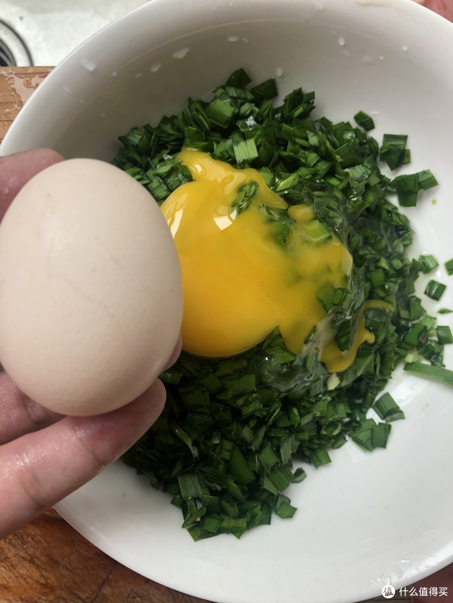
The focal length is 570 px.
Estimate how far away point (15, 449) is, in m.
0.13
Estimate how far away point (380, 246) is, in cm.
17.8
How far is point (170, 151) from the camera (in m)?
0.17
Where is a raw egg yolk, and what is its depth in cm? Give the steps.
Position in the image: (253, 264)
Endpoints: (178, 156), (336, 369)
Size in the image = sqrt((336 - 178)^2 + (369 - 156)^2) = 265 px
Real size: about 7.2 cm
Distance from the camera = focal length * real size / size in the image = 570 * 7.2 / 265 = 15.5 cm
